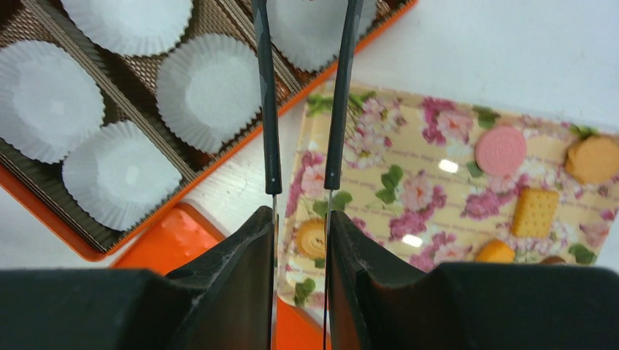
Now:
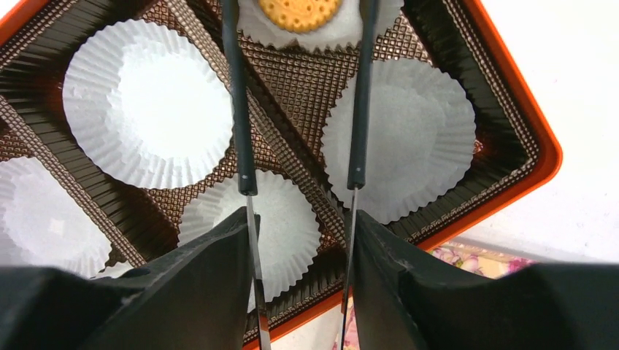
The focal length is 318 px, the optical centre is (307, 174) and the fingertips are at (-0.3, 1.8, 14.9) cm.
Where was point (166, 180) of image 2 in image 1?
[143, 50]
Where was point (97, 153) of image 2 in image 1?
[86, 27]
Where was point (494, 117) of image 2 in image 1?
out of view
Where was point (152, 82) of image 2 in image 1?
out of view
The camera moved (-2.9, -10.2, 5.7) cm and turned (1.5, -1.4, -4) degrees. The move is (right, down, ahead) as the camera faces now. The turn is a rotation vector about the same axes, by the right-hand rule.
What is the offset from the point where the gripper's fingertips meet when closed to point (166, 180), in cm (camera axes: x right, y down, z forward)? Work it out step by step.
In image 1: (143, 50)
Lens distortion: small
Without the rotation = (143, 50) rotated by (-1.5, 1.4, 4) degrees = (163, 50)
Shift in y = 50 − 180 = -130 px
Pixels from centre = 50 − 174 = -124 px
Depth = (focal length × move down − pixels from centre × move ahead) ÷ shift = (318 × (-10.2) − (-124) × 5.7) ÷ (-130) = (-3243.6 − (-706.8)) ÷ (-130) = -2536.8 ÷ (-130) = 19.5 cm
Right of the camera = (x − centre x) × depth ÷ focal length = (166 − 307) × 19.5 ÷ 318 = -8.6 cm
Down from the camera = (y − centre y) × depth ÷ focal length = (180 − 174) × 19.5 ÷ 318 = 0.4 cm
From the fingertips = (right, down, depth) − fingertips = (-8.6, 0.4, 19.5) − (-0.3, 1.8, 14.9) = (-8.3, -1.4, 4.6) cm
Between the fingers? no
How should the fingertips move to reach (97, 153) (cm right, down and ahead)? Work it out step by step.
In image 1: (86, 27)
Lens distortion: small
Without the rotation = (86, 27) rotated by (-1.5, 1.4, 4) degrees = (110, 25)
Shift in y = 25 − 153 = -128 px
Pixels from centre = 25 − 174 = -149 px
Depth = (focal length × move down − pixels from centre × move ahead) ÷ shift = (318 × (-10.2) − (-149) × 5.7) ÷ (-128) = (-3243.6 − (-849.3)) ÷ (-128) = -2394.3 ÷ (-128) = 18.7 cm
Right of the camera ≈ -12.5 cm
Down from the camera ≈ -1.3 cm
From the fingertips = (right, down, depth) − fingertips = (-12.5, -1.3, 18.7) − (-0.3, 1.8, 14.9) = (-12.2, -3.1, 3.8) cm
Between the fingers? no
